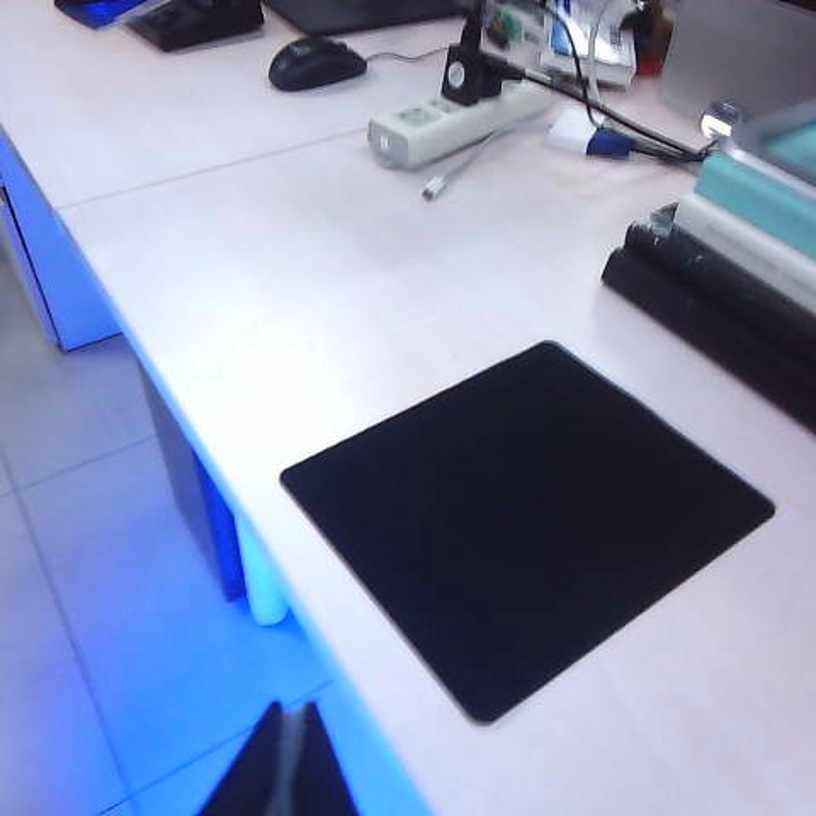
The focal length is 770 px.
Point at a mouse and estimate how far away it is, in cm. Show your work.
Pixel: (313, 60)
Endpoints: (270, 72), (354, 51)
Size in pixels = sqrt((354 - 270)^2 + (72 - 51)^2) = 87 px
True size: about 9.5 cm
Distance from the camera = focal length * true size / size in pixels = 770 * 9.5 / 87 = 84.1 cm
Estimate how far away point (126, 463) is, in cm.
146.8
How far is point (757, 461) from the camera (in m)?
0.458
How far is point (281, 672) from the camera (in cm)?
117.2
